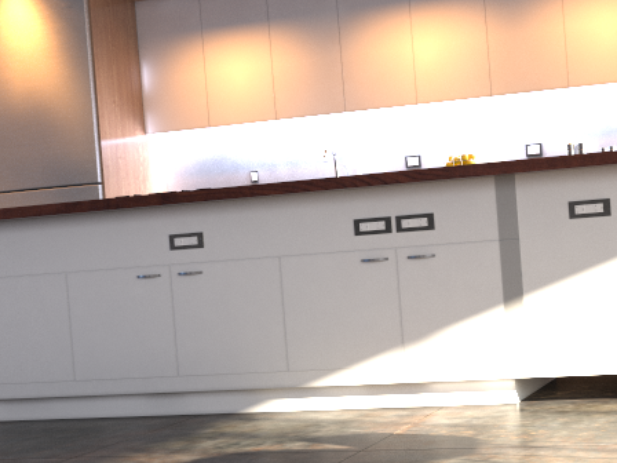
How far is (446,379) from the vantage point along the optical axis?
487cm

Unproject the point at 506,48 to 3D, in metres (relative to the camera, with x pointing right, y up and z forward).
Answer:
(1.21, 1.12, 7.45)

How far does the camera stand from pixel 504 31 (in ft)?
24.4

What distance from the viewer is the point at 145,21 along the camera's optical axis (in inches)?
332

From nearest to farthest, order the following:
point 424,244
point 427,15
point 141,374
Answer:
point 424,244 < point 141,374 < point 427,15

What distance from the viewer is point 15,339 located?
18.6 feet

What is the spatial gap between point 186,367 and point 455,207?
1386 millimetres

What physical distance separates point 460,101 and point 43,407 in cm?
333

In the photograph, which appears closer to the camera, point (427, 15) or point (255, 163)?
point (427, 15)

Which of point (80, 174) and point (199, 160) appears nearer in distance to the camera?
point (80, 174)

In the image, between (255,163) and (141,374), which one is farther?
(255,163)

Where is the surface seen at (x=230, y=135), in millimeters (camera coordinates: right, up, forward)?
(-524, 652, 8459)

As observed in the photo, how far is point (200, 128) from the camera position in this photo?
27.2ft

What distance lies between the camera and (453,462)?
367 cm

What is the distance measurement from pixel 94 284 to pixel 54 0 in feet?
10.1

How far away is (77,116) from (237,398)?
10.6ft

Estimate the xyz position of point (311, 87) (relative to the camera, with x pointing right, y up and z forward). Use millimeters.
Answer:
(27, 931, 7962)

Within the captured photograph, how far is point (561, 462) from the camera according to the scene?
3505 mm

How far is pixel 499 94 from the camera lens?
747cm

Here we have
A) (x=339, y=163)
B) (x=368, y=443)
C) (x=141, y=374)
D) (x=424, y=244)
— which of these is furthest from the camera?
(x=339, y=163)

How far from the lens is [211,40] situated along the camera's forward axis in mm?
8239

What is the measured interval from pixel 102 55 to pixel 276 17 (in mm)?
1136

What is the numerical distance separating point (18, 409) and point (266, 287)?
4.59 feet
